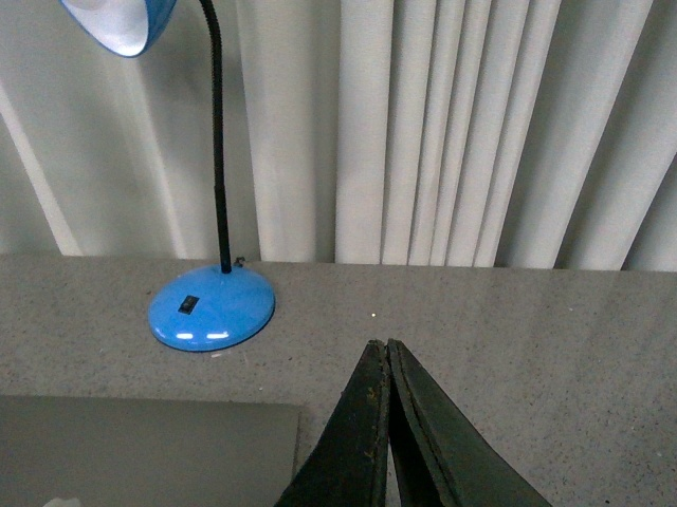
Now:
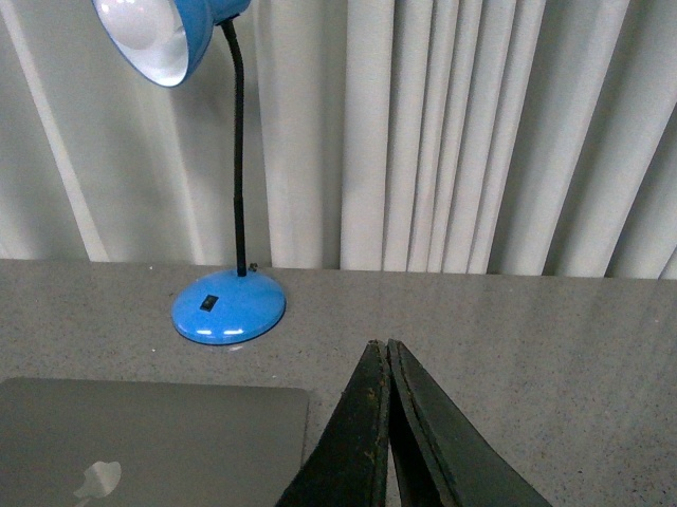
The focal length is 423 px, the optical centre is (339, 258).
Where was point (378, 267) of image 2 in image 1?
[376, 261]
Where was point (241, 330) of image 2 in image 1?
[226, 333]
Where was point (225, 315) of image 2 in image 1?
[208, 317]
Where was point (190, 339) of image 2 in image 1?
[168, 345]
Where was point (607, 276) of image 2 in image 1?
[625, 269]
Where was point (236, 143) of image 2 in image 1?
[215, 124]
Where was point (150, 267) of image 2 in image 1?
[127, 262]
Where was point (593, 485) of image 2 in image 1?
out of view
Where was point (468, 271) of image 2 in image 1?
[474, 265]
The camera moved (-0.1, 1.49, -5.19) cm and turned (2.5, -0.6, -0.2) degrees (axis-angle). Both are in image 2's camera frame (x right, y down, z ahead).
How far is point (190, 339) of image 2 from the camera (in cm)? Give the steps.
Match in image 1: (168, 345)
Lens distortion: small
Without the rotation = (168, 345) rotated by (-2.5, 0.6, 0.2) degrees = (171, 363)
Shift in y = 363 - 339 = 24 px
Pixels from centre = 363 - 258 = 105 px
Depth = (focal length · move down - pixels from centre · move ahead) / shift = (423 · 1.49 - 105 · (-5.19)) / 24 = (630.27 - (-544.95)) / 24 = 1175.22 / 24 = 49.0 cm
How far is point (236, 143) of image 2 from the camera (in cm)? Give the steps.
Match in image 1: (215, 124)
Lens distortion: small
Without the rotation = (215, 124) rotated by (-2.5, 0.6, 0.2) degrees = (222, 144)
Shift in x = 222 - 236 = -14 px
Pixels from centre = 222 - 339 = -117 px
Depth = (focal length · move right - pixels from centre · move ahead) / shift = (423 · (-0.1) - (-117) · (-5.19)) / (-14) = (-42.3 - 607.23) / (-14) = -649.53 / (-14) = 46.4 cm
